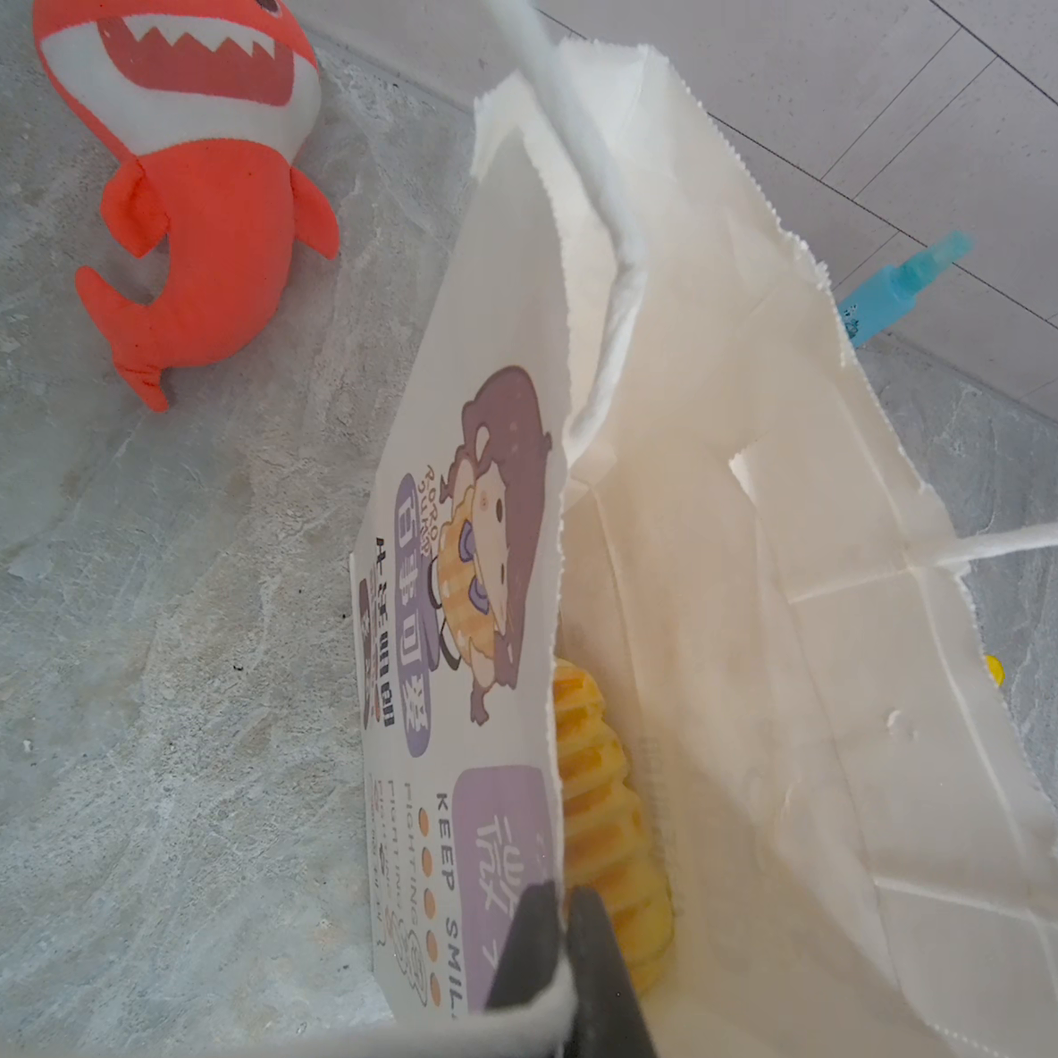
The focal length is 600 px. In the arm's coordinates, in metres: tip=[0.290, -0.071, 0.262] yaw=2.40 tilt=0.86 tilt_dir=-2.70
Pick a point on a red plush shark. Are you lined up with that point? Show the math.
Red plush shark: at (188, 79)
Going straight down, the gripper lands at: (471, 873)
Error right in the picture: about -0.114 m
Error up in the picture: about 0.311 m
Picture right, in the arm's axes = (cos(yaw), sin(yaw)) = (cos(2.40), sin(2.40)) = (-0.737, 0.675)
Picture up, in the arm's axes = (-sin(yaw), cos(yaw)) = (-0.675, -0.737)
Move = error right * picture right + error up * picture up = -0.114 * (-0.737, 0.675) + 0.311 * (-0.675, -0.737) = (-0.126, -0.306) m
New position = tip + move = (0.290, -0.071) + (-0.126, -0.306) = (0.164, -0.377) m
Distance to move = sqrt((-0.126)^2 + (-0.306)^2) = 0.331 m
Lined up (within 0.02 m)? 0.331 >= 0.02, so no
